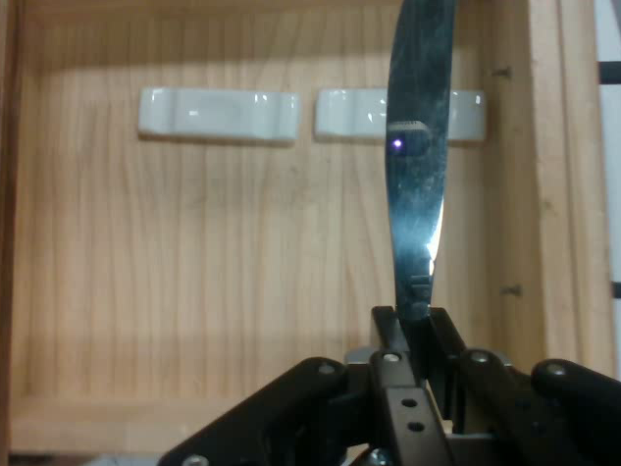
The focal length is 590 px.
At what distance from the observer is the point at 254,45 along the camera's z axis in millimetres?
415

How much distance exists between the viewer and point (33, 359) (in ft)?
1.342

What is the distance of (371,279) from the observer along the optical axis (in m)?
0.390

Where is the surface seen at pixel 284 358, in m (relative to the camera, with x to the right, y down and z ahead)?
(-0.017, 0.083, 0.390)

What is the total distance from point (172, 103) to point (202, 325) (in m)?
0.154

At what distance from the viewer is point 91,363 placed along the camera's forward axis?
0.405 m

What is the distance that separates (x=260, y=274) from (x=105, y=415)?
0.131 meters

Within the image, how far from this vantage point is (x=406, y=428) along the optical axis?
0.105 m

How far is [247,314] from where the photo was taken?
397mm

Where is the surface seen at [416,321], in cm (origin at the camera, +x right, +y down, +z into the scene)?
(3.2, 2.6, 17.7)

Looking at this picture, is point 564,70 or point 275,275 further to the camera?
point 275,275

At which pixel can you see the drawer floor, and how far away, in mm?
(213, 273), 403 mm

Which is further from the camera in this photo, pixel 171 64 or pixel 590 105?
pixel 171 64

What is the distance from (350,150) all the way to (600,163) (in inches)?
6.04

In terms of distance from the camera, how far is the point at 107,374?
0.403m

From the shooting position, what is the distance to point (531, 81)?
328 mm

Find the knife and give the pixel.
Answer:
(419, 194)

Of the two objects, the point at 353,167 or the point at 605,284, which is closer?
the point at 605,284

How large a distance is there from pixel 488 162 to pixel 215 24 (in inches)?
8.31
